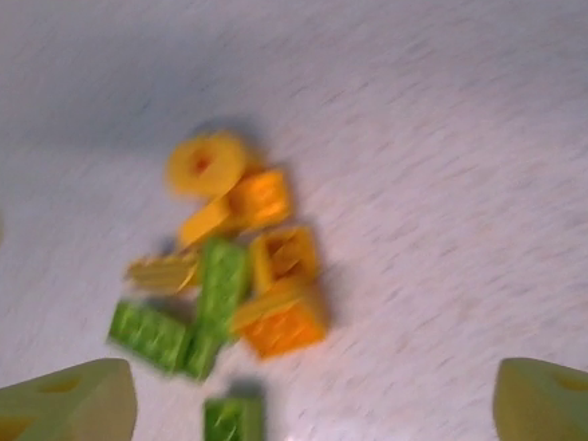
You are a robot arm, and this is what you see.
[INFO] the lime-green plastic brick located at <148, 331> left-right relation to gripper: left
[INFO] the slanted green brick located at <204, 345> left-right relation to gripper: left
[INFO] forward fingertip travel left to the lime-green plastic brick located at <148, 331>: 21 centimeters
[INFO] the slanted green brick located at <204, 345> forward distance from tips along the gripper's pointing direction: 19 centimeters
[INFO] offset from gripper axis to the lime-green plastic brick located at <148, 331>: 11 centimeters left, then 17 centimeters down
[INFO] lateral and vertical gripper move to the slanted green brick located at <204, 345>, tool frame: 7 centimeters left, then 17 centimeters down
